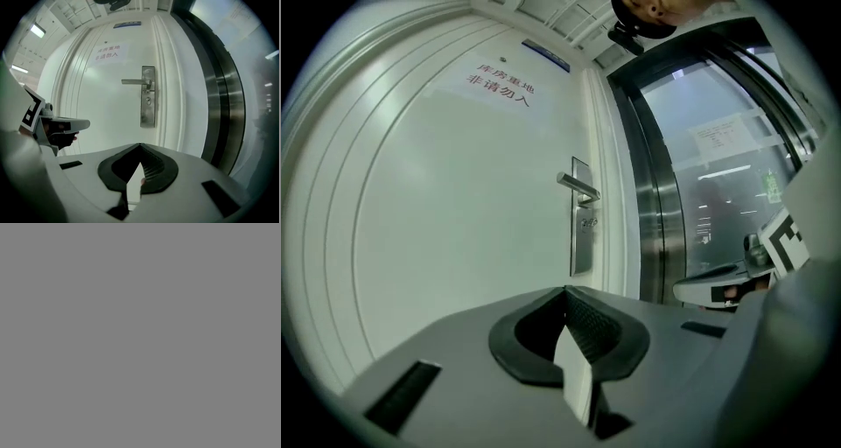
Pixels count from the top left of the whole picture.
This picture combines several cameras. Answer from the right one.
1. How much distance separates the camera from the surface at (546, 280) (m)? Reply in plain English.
The range from the camera to the surface at (546, 280) is 0.267 m.
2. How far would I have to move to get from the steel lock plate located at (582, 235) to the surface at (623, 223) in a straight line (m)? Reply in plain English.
A straight line from the steel lock plate located at (582, 235) to the surface at (623, 223) would be 0.160 m long.
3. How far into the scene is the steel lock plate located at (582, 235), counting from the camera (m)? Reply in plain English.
From where the picture was taken, the steel lock plate located at (582, 235) is about 0.336 m away.
